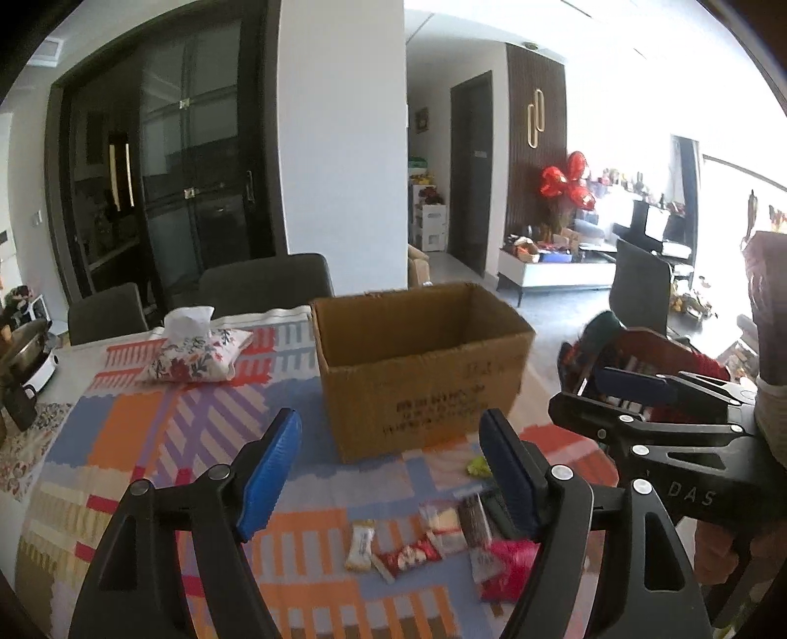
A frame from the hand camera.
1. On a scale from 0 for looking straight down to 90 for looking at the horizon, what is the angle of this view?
Around 61 degrees
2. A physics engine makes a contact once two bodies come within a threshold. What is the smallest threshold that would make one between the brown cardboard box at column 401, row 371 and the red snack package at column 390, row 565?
Around 11.0 centimetres
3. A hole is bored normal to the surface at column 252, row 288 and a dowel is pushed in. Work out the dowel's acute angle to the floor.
Around 33 degrees
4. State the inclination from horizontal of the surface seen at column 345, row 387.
Around 89 degrees
